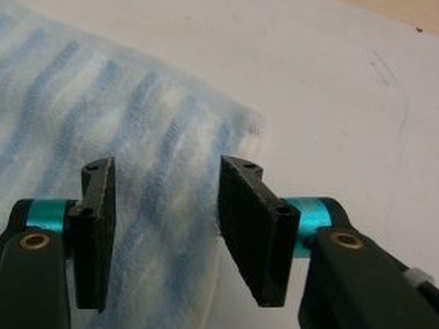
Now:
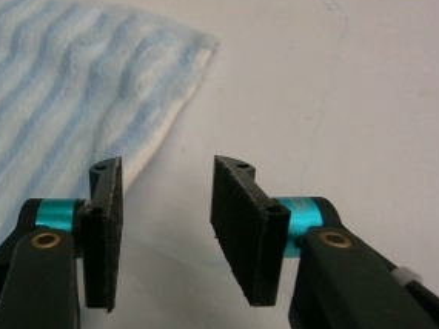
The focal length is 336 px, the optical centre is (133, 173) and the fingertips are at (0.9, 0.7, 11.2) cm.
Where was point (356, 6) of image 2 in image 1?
[416, 84]
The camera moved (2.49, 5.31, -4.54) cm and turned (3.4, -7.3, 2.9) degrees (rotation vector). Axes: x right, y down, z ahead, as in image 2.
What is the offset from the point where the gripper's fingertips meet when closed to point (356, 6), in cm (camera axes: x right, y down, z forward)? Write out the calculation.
Same point in image 1: (416, 84)
Lens distortion: small
Without the rotation = (416, 84) rotated by (-3.4, 7.3, -2.9) degrees = (487, 78)
Shift in x = 487 − 356 = 131 px
Pixels from centre = 487 − 133 = 354 px
Depth = (focal length × move right − pixels from centre × move ahead) / shift = (336 × 2.49 − 354 × (-4.54)) / 131 = (836.64 − (-1607.16)) / 131 = 2443.8 / 131 = 18.7 cm
Right of the camera ≈ 12.6 cm
Down from the camera ≈ -9.4 cm
Offset = (right, down, depth) − fingertips = (12.6, -9.4, 18.7) − (0.9, 0.7, 11.2) = (11.7, -10.1, 7.5) cm
Between the fingers? no
